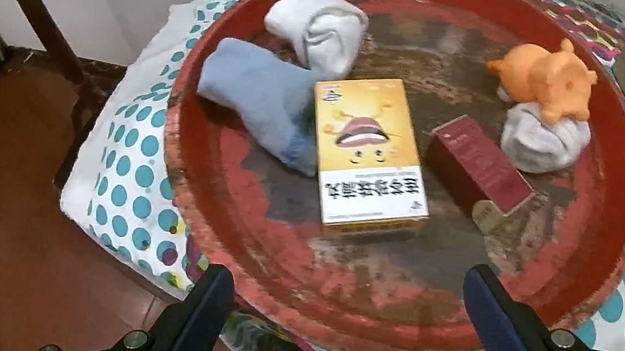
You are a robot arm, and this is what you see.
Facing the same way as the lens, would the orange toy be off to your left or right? Right.
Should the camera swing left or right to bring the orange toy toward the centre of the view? Right.
